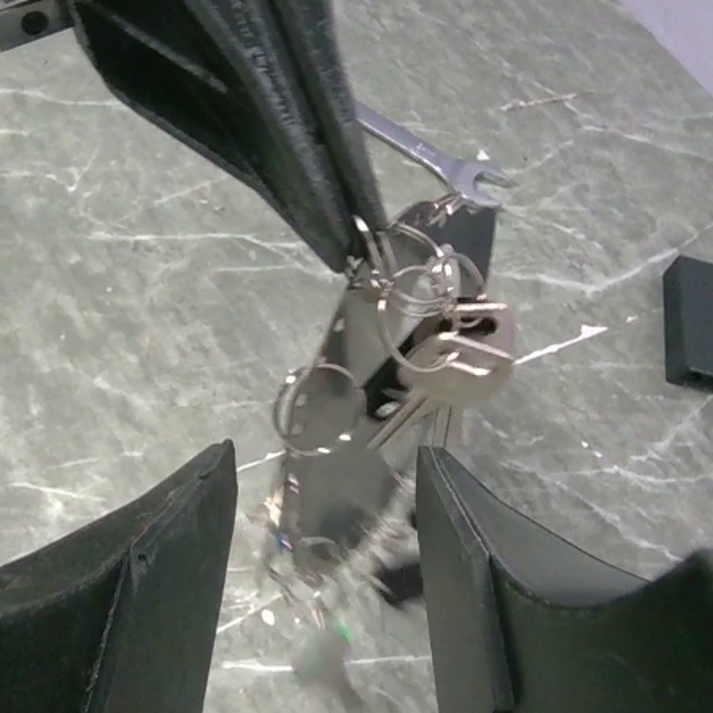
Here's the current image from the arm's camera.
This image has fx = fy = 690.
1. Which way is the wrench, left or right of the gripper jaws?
Right.
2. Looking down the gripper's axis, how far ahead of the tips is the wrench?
Approx. 395 mm.
